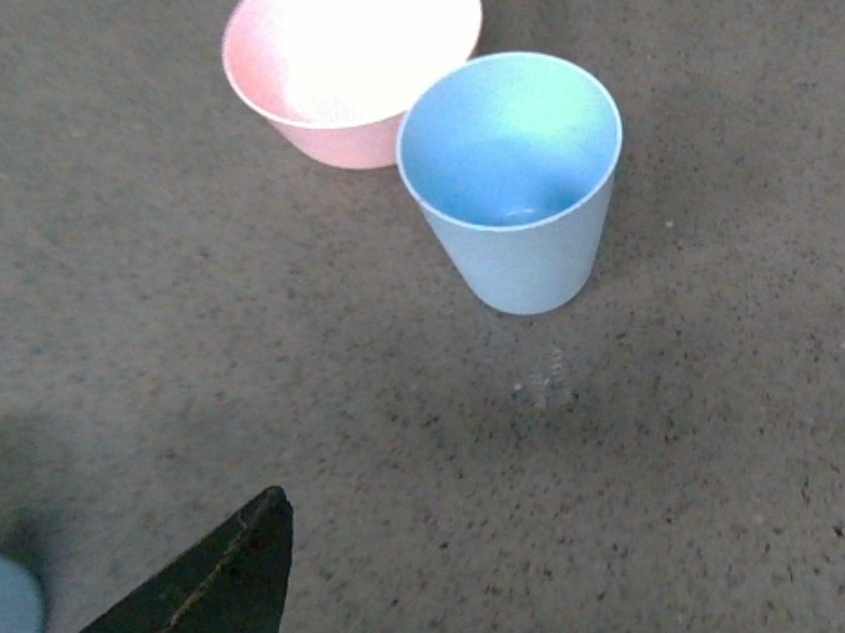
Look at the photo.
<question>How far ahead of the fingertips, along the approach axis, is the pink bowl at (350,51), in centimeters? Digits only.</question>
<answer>32.7</answer>
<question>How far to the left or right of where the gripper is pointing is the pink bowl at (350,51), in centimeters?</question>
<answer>left by 10.2</answer>
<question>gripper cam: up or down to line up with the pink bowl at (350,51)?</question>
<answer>up</answer>
